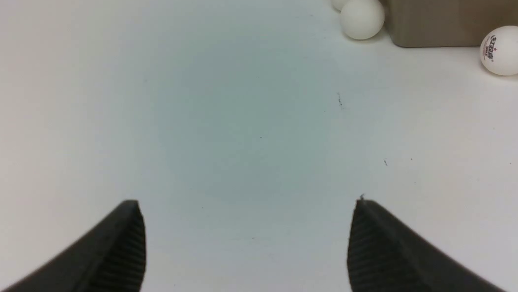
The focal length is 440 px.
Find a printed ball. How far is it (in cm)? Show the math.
Position in the image: (507, 49)
Endpoints: (508, 25), (508, 75)
Span in the image = 75 - 25 = 50 px
Physical span ≈ 4.2 cm
Distance from the camera = focal length × physical span / span in the image = 440 × 4.2 / 50 = 37.0 cm
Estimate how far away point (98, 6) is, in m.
0.521
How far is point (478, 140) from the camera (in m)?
0.340
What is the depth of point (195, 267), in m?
0.265
